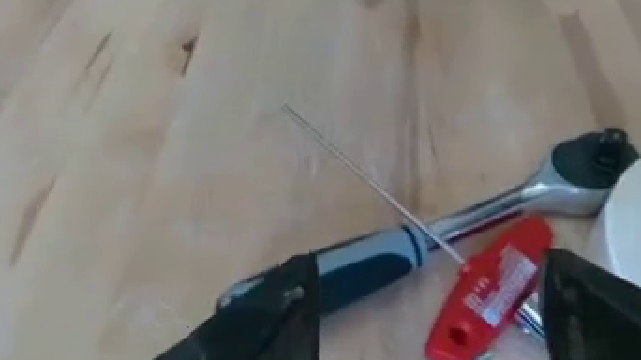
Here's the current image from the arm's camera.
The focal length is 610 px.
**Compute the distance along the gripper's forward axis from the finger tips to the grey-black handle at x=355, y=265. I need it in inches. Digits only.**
4

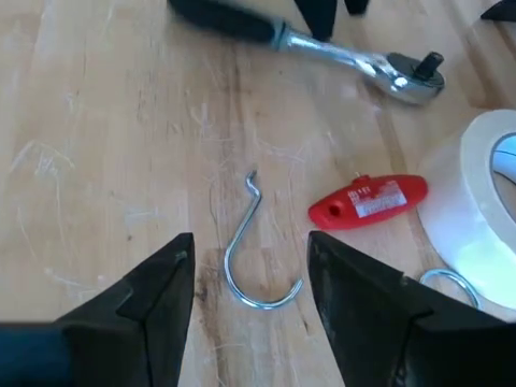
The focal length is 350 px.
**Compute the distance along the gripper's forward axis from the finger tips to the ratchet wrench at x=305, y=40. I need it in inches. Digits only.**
6

